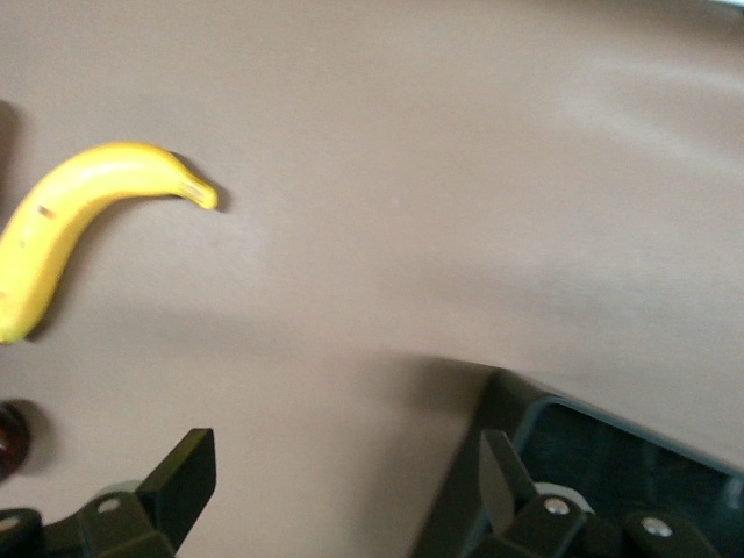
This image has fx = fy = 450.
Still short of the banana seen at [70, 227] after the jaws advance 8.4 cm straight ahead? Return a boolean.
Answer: True
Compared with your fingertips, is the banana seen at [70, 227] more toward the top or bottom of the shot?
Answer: Top
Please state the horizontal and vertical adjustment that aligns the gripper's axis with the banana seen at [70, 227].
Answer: Left 20.4 cm / up 8.9 cm
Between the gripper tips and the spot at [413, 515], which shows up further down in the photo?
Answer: The spot at [413, 515]
